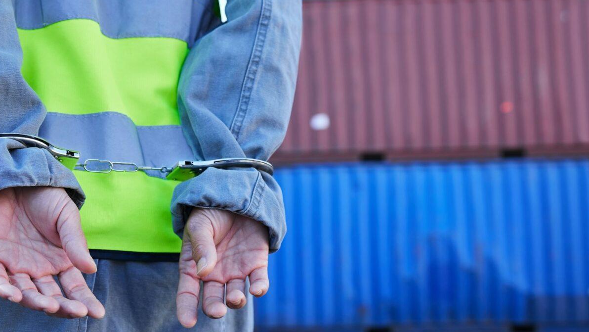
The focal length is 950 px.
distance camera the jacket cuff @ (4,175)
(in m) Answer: 0.865 metres.
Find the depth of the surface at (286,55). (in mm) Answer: 1069 millimetres.
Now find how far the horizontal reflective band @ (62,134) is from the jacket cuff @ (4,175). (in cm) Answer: 11.5 centimetres.
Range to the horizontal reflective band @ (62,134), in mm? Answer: 966 millimetres.
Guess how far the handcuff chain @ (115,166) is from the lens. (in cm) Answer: 96.0 centimetres.
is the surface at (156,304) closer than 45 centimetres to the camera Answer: No.
